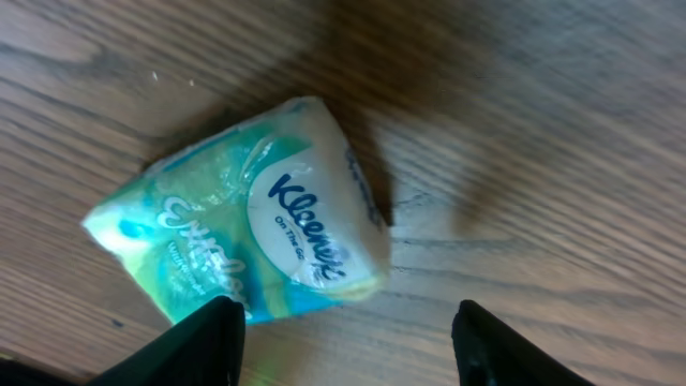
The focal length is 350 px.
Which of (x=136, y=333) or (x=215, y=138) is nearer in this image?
(x=215, y=138)

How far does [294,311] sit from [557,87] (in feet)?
0.292

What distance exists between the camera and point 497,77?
0.277 ft

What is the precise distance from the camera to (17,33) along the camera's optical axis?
0.098 meters

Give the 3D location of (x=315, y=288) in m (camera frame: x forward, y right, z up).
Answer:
(0.093, -0.008, -0.025)

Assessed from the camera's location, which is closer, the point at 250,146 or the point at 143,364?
the point at 143,364

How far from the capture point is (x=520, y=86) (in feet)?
0.277

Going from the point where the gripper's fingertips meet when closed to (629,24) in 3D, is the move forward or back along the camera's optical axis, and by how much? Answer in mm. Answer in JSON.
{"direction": "back", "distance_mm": 20}

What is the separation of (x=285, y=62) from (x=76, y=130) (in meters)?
0.076

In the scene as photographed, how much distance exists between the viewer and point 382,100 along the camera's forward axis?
0.301 feet

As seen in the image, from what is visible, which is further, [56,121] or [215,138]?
[56,121]

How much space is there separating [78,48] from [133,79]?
0.054 feet

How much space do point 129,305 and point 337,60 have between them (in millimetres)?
143

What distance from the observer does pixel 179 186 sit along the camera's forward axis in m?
0.086

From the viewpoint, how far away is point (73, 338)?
176 millimetres

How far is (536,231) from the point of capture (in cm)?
10.4

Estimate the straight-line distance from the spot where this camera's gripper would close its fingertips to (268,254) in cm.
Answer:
2.7

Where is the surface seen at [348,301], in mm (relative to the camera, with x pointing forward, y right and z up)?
(95, 1, -30)

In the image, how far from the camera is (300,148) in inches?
3.20

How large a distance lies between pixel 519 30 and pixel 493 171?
3.6 cm

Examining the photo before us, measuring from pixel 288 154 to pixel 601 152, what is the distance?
0.080 m

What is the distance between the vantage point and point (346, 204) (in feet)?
0.283

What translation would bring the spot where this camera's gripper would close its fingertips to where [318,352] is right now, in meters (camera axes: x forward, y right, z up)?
(0.054, -0.010, -0.034)

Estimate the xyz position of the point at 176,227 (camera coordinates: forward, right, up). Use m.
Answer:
(0.090, -0.044, -0.009)

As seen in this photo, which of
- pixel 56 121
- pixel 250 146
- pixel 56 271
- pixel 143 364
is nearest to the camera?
pixel 143 364

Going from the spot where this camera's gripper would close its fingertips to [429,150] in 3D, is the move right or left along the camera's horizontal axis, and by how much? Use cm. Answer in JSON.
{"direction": "right", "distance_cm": 2.5}

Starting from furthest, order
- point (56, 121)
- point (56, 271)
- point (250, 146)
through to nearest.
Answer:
1. point (56, 271)
2. point (56, 121)
3. point (250, 146)
